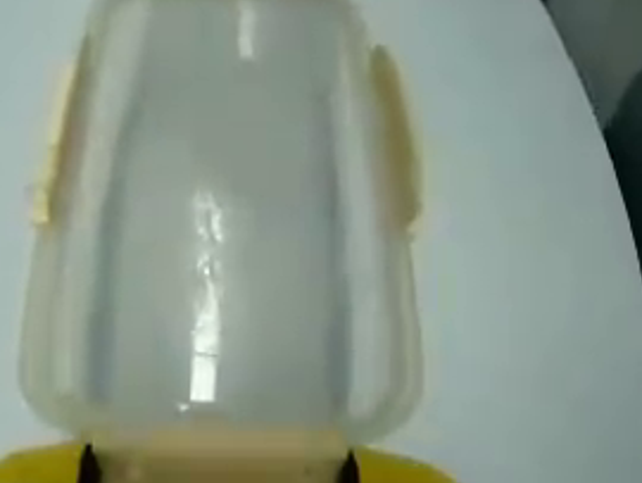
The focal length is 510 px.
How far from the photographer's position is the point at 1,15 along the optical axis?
0.852 ft

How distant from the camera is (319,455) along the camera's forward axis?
0.109m

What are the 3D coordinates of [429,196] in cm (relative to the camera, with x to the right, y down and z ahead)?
(5.7, -2.3, 25.7)

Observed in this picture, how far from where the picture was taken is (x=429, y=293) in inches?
9.28

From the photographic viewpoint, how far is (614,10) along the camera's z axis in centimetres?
33.5

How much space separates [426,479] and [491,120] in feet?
0.789

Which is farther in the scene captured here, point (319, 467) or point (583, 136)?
point (583, 136)

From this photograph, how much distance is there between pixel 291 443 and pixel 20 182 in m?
0.196

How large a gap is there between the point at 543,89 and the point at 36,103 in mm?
321

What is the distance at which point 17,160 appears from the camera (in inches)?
8.79

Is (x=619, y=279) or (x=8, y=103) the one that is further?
(x=619, y=279)

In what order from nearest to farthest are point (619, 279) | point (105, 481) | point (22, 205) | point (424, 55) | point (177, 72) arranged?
point (105, 481) → point (177, 72) → point (22, 205) → point (619, 279) → point (424, 55)

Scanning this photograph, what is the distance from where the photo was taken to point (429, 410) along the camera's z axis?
21.4cm

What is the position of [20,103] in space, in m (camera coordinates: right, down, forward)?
(-0.165, -0.077, 0.236)

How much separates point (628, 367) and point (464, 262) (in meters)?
0.123

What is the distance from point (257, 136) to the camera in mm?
187

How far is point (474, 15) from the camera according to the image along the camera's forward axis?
1.078 ft
